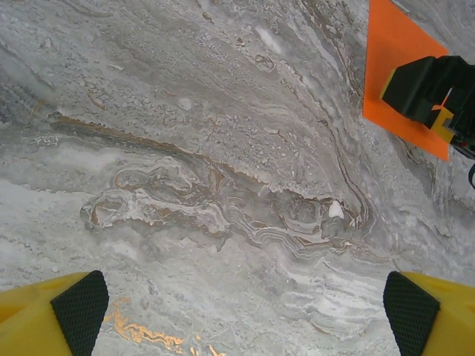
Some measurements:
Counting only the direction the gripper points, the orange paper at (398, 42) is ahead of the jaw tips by 0.372 meters.
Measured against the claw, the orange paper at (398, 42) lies right.
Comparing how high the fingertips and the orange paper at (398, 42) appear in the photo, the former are lower.
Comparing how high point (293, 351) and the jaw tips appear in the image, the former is lower.
